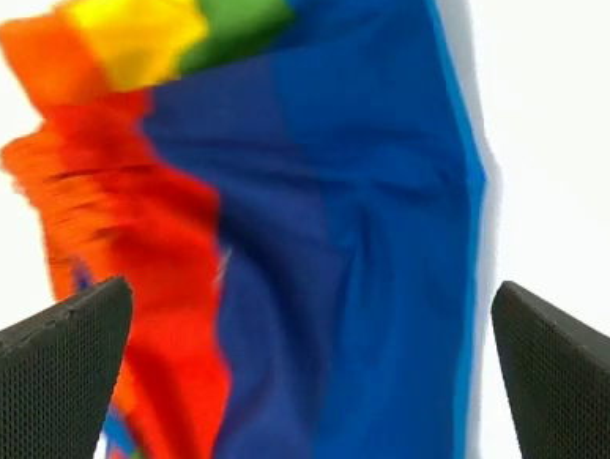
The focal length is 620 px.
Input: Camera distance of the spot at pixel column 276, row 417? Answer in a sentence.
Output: The depth is 28.3 centimetres.
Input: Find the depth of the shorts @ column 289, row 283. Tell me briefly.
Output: Roughly 28.3 centimetres.
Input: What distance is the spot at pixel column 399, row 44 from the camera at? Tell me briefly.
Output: 23.9 centimetres, roughly.
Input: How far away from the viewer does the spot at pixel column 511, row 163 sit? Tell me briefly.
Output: Roughly 26.6 centimetres from the viewpoint.
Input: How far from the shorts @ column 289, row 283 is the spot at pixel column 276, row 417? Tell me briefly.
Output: Looks like 6.1 centimetres.
